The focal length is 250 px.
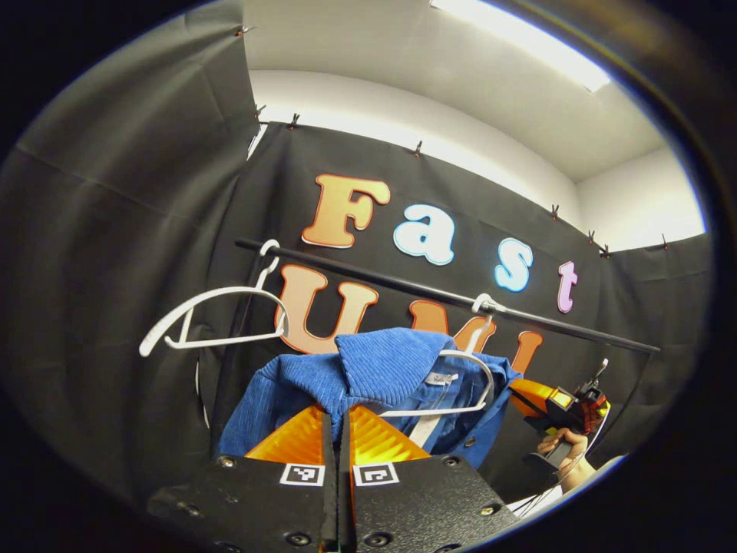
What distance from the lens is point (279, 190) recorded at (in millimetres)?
835

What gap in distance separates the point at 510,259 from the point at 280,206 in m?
0.891

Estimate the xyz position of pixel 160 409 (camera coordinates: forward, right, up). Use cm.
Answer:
(48.7, -69.8, -52.8)

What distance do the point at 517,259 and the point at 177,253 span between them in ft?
3.897

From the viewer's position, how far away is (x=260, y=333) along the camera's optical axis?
76.9cm

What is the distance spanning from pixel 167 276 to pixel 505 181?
150.8 centimetres

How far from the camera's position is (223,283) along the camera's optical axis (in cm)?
77.4

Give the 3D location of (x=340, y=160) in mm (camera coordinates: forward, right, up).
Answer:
(878, -100, 531)

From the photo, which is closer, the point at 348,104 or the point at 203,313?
the point at 203,313

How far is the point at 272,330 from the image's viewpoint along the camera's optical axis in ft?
2.530

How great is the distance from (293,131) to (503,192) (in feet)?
3.219

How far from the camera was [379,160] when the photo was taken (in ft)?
2.928

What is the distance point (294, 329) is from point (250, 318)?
17.8 cm

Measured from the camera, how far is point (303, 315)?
0.755 metres

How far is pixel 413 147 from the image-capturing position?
39.08 inches

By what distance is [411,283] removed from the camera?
1.082ft

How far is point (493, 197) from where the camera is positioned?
0.905 m

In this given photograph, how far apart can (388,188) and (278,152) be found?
19.86 inches

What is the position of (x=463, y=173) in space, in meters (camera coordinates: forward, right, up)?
(0.918, 0.419, 0.497)
